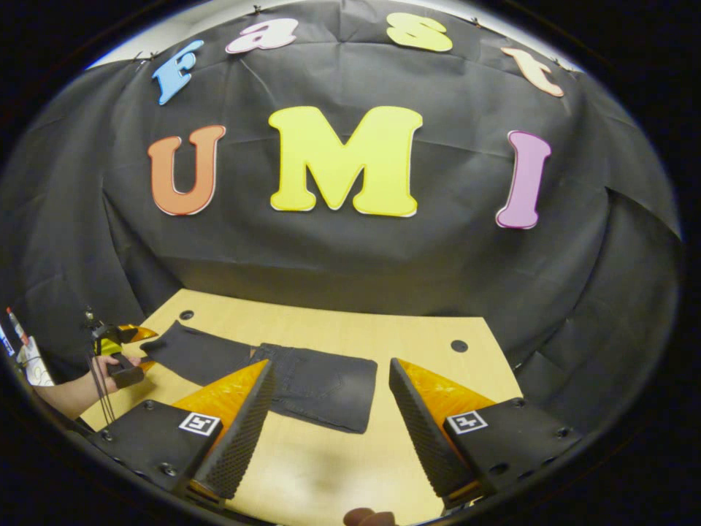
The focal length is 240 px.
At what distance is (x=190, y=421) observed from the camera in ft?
0.179

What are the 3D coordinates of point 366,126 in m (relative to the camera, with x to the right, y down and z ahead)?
(0.046, -0.367, 0.467)

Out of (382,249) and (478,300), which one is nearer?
(382,249)

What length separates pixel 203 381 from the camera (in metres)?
0.397

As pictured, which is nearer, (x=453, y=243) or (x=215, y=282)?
(x=453, y=243)

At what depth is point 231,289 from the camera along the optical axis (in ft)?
2.366

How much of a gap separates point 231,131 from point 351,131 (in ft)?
1.102

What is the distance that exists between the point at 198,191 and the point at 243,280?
356 millimetres

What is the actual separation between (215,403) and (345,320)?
64.3 centimetres

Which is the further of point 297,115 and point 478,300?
point 478,300

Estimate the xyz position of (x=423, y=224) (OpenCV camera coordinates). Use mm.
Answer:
(182, -109, 557)

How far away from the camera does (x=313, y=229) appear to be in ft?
1.921

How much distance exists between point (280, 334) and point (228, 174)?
0.539 metres

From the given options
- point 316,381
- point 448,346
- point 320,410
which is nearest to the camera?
point 320,410

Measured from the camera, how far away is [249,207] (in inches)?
22.84

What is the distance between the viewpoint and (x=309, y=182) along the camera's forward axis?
53.9 cm

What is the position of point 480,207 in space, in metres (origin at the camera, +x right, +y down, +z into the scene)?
(0.336, -0.164, 0.520)

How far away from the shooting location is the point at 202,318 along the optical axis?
0.625m

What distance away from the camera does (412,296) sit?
0.687 meters

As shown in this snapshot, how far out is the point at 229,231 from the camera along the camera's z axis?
613 mm

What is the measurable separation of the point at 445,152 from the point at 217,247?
2.323ft

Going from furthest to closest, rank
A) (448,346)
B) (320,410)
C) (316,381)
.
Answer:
(448,346) > (316,381) > (320,410)

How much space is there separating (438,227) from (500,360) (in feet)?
1.575
